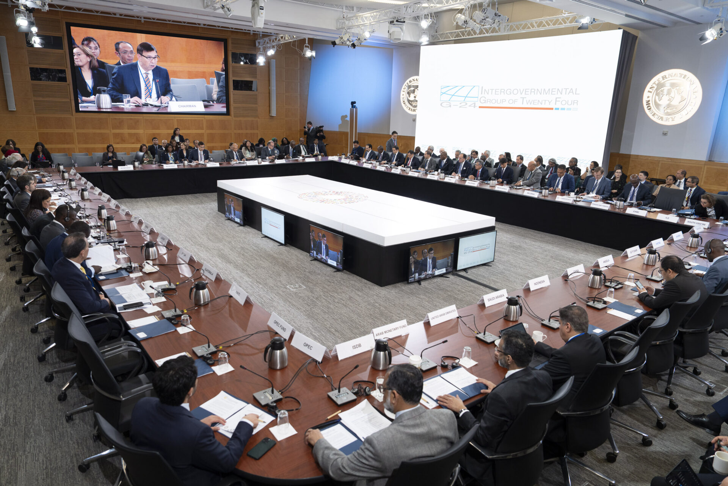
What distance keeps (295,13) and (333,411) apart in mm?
11619

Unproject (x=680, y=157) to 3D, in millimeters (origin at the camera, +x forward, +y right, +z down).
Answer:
(9969, 6874, -1852)

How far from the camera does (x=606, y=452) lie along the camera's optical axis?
3.13 m

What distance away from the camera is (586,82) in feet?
33.2

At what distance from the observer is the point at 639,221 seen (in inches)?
278

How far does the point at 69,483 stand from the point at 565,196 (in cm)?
813

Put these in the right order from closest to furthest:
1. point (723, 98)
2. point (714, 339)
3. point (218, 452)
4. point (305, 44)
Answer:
point (218, 452)
point (714, 339)
point (723, 98)
point (305, 44)

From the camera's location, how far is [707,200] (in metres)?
6.82

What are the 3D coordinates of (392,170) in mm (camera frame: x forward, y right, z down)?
(10961, 676, -1737)

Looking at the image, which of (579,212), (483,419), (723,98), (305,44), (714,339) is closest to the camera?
(483,419)

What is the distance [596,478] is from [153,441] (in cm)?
262

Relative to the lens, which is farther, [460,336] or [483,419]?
[460,336]

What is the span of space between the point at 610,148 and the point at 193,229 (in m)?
9.29

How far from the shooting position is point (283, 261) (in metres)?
6.64

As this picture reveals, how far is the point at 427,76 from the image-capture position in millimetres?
13500

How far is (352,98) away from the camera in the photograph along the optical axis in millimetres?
16078

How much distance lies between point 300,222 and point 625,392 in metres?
4.93

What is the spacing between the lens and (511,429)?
2189mm

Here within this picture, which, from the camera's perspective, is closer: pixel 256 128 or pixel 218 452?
pixel 218 452

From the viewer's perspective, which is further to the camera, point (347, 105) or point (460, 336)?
point (347, 105)

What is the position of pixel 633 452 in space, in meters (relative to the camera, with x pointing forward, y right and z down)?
(3.15, 1.85, 1.43)

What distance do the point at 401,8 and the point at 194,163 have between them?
596 cm

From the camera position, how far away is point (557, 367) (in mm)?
2699
